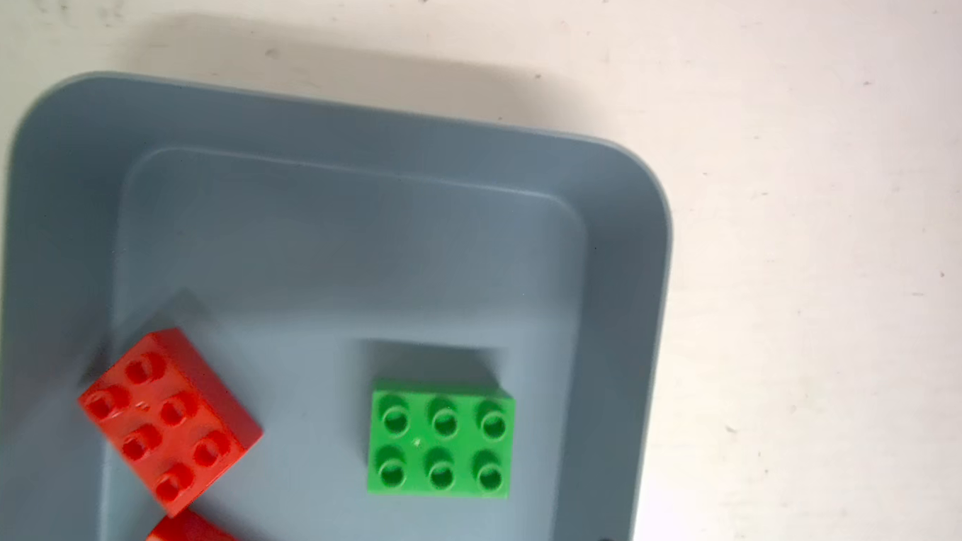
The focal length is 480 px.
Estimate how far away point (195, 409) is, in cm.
15.4
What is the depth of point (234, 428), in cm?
15.8
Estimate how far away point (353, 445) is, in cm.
17.9
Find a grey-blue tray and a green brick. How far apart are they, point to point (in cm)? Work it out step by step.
Grey-blue tray: at (350, 245), depth: about 17.4 cm
Green brick: at (440, 442), depth: about 15.9 cm
Offset across the image: about 7.1 cm
Depth offset = 17.4 - 15.9 = 1.5 cm
Distance = sqrt(offset across the image^2 + depth offset^2) = sqrt(7.1^2 + 1.5^2) = 7.3 cm
